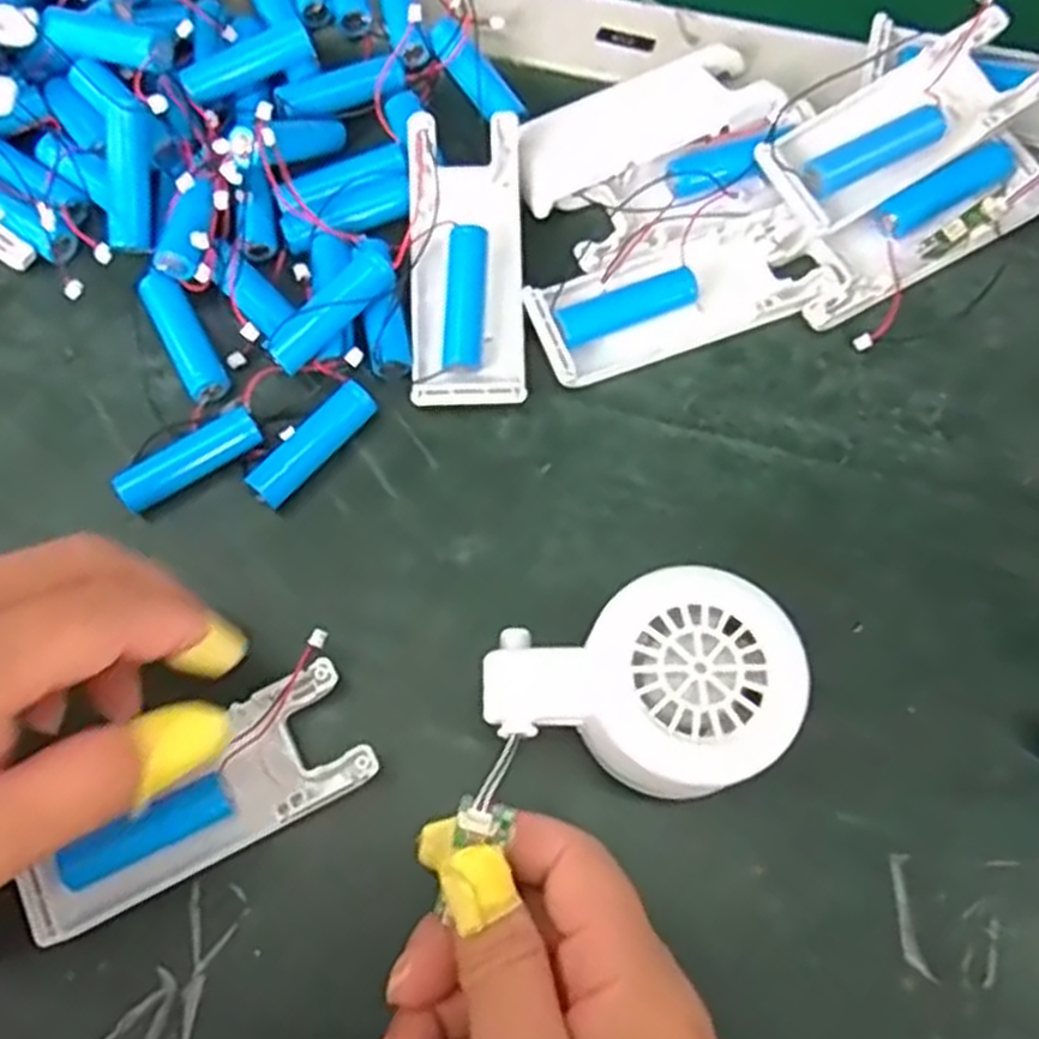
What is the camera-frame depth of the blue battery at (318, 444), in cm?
32.3
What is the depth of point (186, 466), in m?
0.31
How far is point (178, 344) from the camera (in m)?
0.33
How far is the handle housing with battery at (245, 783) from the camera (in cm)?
28.4
